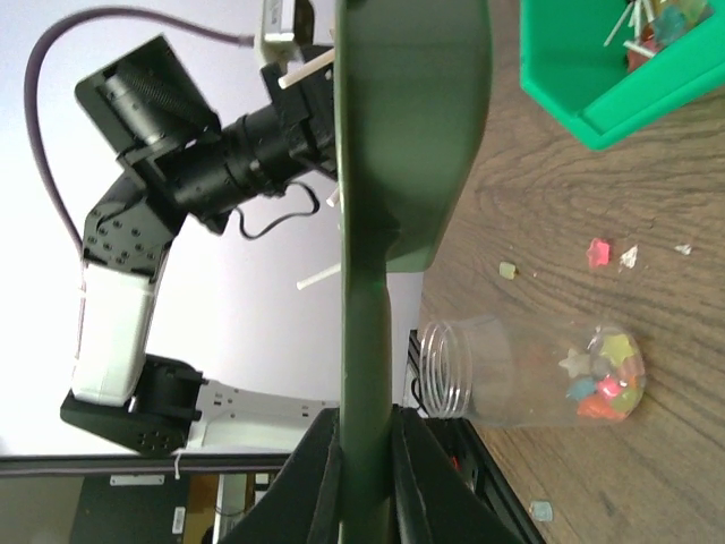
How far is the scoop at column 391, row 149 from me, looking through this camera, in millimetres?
Around 81 mm.

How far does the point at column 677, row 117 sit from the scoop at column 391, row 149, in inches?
Just about 10.2 in.

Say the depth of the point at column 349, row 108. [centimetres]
Maybe 7.7 cm.

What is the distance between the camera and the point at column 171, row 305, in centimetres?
Around 81.4 cm.

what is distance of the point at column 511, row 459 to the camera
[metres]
Close to 0.446 m.

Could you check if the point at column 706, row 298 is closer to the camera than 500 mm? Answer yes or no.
yes

